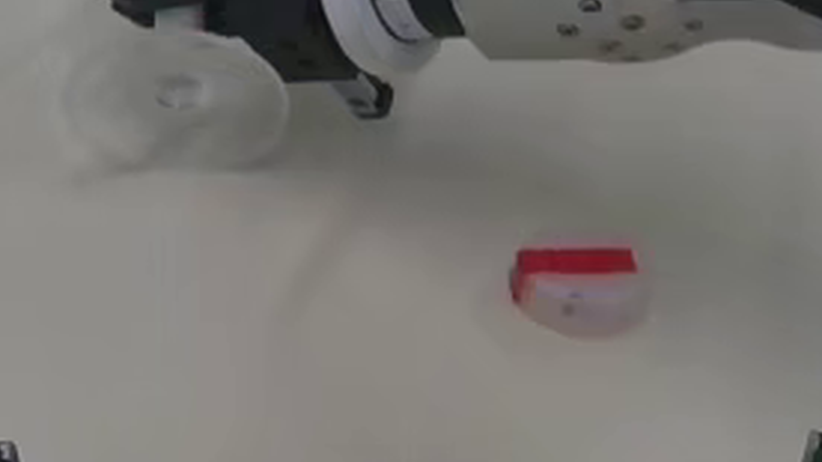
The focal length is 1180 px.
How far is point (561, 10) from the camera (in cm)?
29.5
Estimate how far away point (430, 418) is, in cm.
29.9
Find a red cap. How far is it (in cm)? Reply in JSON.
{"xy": [579, 284], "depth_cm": 33.9}
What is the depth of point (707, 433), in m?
0.296
